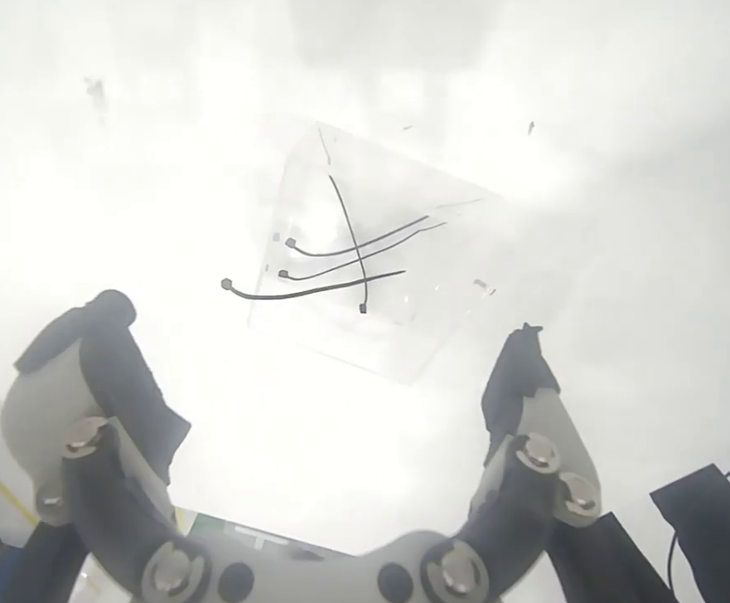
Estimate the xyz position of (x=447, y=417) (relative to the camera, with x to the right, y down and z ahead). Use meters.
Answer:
(0.059, 0.089, 0.283)

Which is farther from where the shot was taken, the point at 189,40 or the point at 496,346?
the point at 496,346

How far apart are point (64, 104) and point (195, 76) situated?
0.071m

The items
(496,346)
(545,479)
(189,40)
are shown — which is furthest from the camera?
(496,346)

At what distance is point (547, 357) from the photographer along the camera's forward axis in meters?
0.235

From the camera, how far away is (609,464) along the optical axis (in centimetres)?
29.4

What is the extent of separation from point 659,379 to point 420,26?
0.759 ft

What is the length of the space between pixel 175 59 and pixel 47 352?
0.134 meters

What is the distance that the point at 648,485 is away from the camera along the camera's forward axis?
306 mm

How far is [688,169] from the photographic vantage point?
0.545 feet

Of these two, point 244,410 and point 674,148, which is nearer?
point 674,148

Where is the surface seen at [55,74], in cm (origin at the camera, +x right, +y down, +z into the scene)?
(-14.1, -10.2, 15.6)

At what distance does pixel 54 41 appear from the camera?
14.9 cm

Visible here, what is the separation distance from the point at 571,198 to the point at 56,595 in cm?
21.0

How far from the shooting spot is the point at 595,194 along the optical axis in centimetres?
17.5

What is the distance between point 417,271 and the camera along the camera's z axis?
20.6 centimetres

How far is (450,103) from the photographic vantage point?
15.6cm
